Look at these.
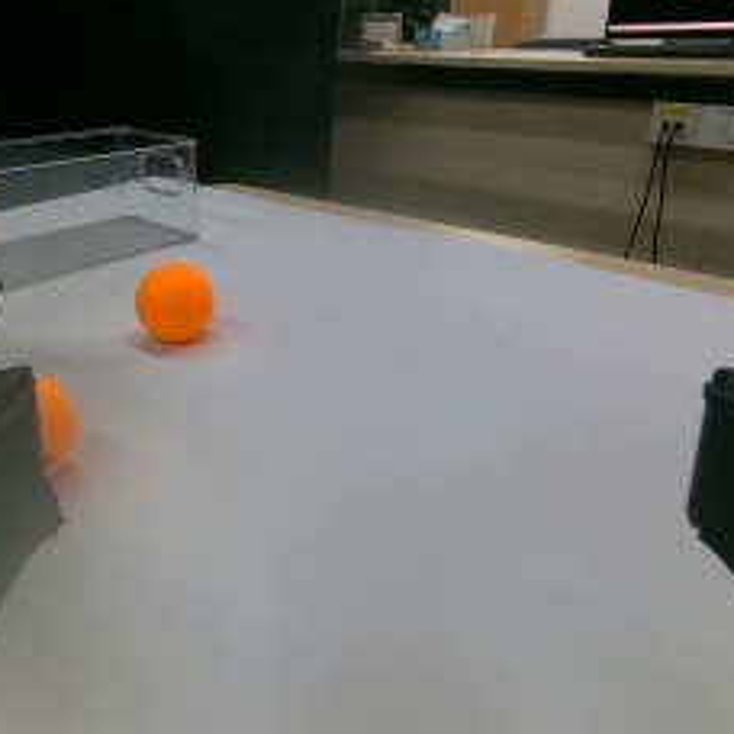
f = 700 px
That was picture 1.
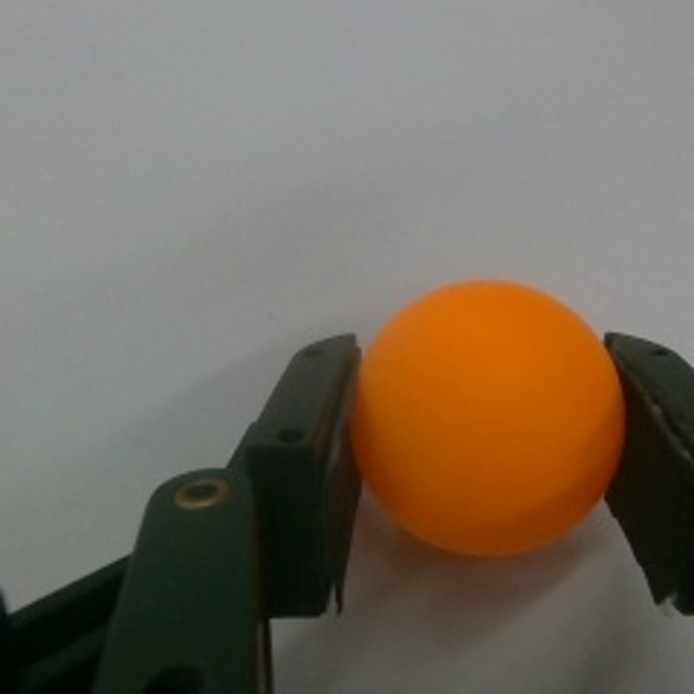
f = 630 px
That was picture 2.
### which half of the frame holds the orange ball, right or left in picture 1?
left

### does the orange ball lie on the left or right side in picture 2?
right

